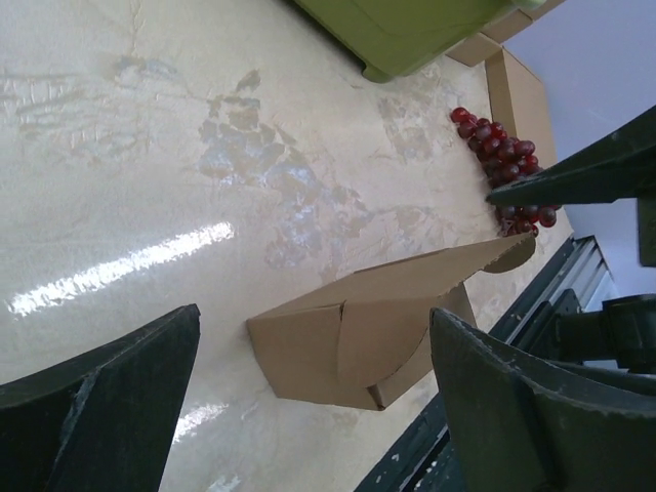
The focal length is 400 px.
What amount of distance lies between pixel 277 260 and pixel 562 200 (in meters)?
0.20

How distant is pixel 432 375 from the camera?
38.5cm

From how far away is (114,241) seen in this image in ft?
0.79

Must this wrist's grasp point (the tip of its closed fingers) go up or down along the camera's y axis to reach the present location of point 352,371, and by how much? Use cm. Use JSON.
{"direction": "down", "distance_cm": 3.3}

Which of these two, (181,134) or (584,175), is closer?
(584,175)

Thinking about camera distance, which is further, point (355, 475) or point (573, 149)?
point (573, 149)

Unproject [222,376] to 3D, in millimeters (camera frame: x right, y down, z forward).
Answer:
(-73, 83, 261)

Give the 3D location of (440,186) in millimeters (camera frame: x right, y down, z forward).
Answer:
(126, -75, 475)

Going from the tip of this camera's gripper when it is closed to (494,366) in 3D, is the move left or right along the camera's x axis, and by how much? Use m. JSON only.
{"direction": "right", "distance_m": 0.044}

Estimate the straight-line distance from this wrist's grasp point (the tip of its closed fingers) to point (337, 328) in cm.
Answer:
6.1

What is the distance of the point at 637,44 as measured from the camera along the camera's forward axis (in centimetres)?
61.0

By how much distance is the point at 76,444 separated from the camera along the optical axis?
0.250 ft

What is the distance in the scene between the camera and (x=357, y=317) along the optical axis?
7.67 inches

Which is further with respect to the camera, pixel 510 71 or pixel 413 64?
pixel 510 71

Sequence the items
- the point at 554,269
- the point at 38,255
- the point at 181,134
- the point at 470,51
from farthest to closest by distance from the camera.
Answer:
the point at 554,269
the point at 470,51
the point at 181,134
the point at 38,255

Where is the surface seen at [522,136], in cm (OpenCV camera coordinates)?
(27.7, -16.6, 58.6)

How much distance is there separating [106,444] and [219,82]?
0.959 feet

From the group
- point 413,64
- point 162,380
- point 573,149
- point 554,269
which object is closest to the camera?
point 162,380

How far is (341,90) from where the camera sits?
406mm

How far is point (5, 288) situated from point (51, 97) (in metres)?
0.12

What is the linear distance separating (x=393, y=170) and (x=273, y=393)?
259 mm

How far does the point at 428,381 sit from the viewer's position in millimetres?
381

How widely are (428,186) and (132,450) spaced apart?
41.6cm

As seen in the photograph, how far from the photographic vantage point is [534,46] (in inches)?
27.49

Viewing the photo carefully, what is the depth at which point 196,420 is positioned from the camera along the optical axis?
0.24 meters

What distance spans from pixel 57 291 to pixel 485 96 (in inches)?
24.15

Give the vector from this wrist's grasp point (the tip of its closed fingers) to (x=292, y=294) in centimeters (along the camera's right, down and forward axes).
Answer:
(-2.4, 1.1, 16.2)
